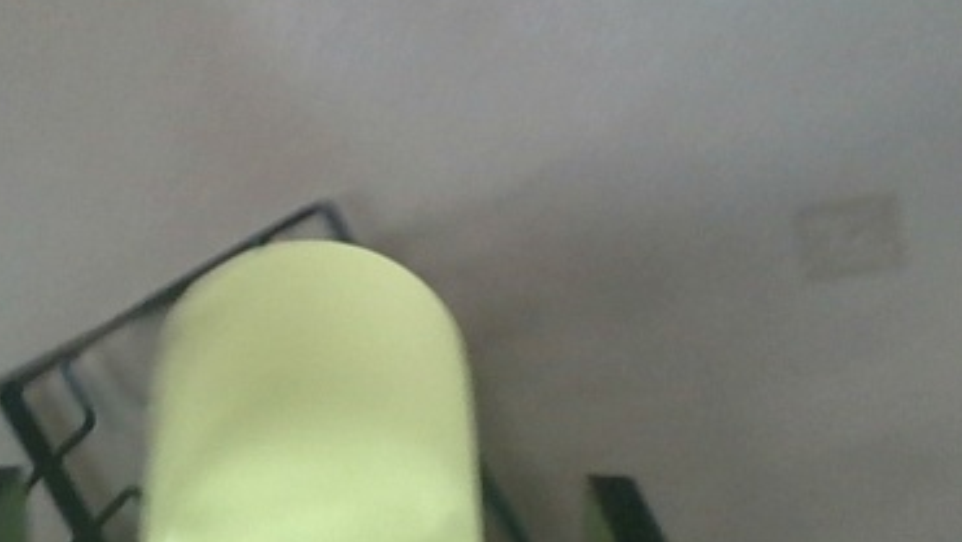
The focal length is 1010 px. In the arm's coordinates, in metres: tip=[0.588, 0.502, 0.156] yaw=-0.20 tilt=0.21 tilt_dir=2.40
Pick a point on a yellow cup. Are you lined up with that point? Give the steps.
Yellow cup: at (309, 483)
Spot straight below the gripper: (315, 499)
Gap right in the image ≈ 0.000 m
Gap up in the image ≈ 0.002 m
Image right, in the arm's axes = (cos(yaw), sin(yaw)) = (cos(-0.20), sin(-0.20)) = (0.980, -0.199)
Image up, in the arm's axes = (-sin(yaw), cos(yaw)) = (0.199, 0.980)
Move = gap right · image right + gap up · image up = 0.000 · (0.980, -0.199) + 0.002 · (0.199, 0.980) = (0.000, 0.002) m
New position = tip + move = (0.588, 0.502) + (0.000, 0.002) = (0.588, 0.504) m
Length of the move = √(0.000² + 0.002²) = 0.002 m
Lined up (within 0.02 m)? 0.002 < 0.02, so yes
